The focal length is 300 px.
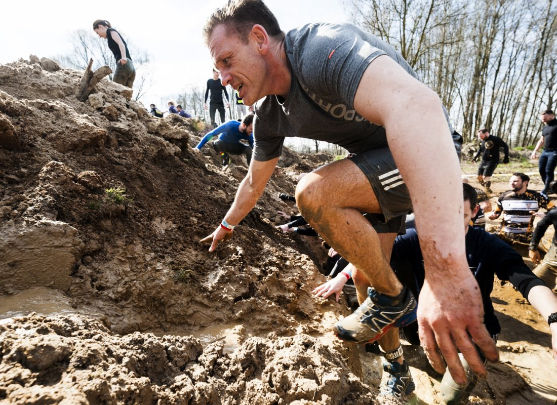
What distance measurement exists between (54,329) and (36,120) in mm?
2619

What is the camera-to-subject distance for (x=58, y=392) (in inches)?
36.7

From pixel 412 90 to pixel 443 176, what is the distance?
0.30 meters

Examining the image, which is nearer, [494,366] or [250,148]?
[494,366]

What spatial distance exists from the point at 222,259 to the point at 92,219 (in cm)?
111

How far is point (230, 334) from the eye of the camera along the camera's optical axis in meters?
2.19

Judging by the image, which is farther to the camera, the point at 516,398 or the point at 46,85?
the point at 46,85

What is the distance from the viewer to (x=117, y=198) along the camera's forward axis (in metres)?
2.68

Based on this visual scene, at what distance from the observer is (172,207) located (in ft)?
10.2

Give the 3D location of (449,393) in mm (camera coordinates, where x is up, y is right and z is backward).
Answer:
(-1503, 1347, -2396)

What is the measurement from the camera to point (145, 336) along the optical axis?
4.54 feet

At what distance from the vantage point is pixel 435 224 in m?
0.93

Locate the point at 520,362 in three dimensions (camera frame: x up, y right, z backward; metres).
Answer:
(-1.63, 2.47, -3.09)

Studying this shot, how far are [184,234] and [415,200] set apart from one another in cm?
235

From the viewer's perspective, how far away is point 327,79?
121cm

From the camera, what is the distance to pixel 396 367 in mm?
2289

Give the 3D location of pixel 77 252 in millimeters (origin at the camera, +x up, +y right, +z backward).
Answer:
(-361, -1456, -2199)

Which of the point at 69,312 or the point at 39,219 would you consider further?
the point at 39,219

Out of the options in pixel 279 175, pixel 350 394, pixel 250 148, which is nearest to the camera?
pixel 350 394

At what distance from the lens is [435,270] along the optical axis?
3.05ft

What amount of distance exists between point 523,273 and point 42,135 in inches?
168

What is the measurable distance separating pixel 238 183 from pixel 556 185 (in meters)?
5.67

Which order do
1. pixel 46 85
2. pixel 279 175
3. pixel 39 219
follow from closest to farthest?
pixel 39 219
pixel 46 85
pixel 279 175
